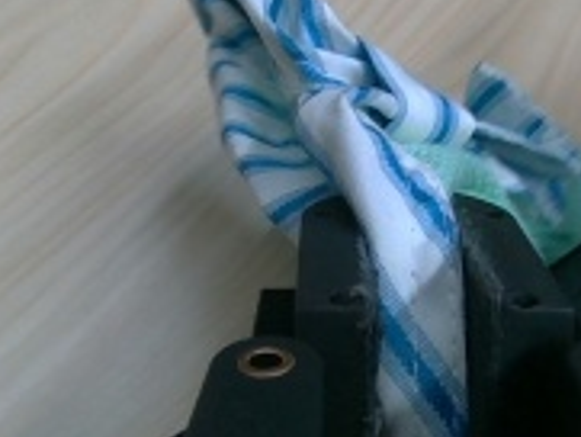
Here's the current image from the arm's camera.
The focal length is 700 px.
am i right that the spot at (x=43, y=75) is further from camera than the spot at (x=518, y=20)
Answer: no
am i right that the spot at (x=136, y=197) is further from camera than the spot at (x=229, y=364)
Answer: yes
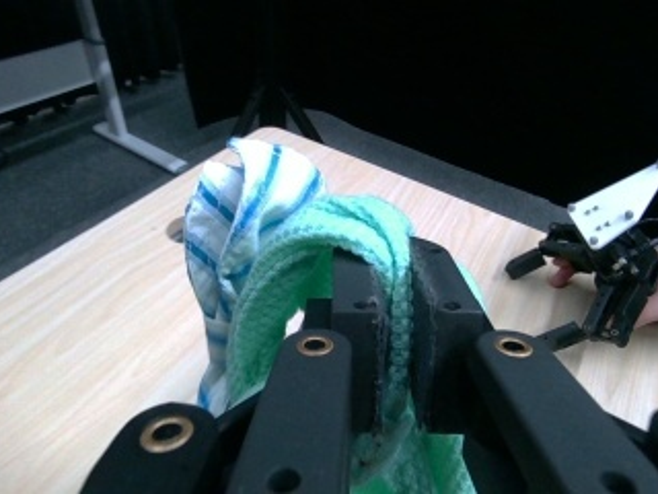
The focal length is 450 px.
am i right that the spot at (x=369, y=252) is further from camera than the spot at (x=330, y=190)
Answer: no
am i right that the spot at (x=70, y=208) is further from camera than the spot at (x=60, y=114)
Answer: no
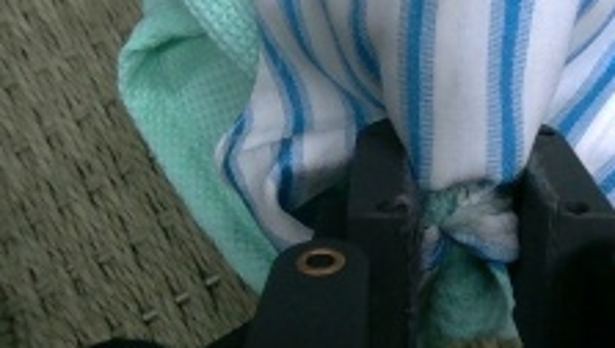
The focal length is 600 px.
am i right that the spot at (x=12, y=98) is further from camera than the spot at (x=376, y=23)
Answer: yes
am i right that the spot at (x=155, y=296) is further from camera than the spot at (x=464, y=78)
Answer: yes
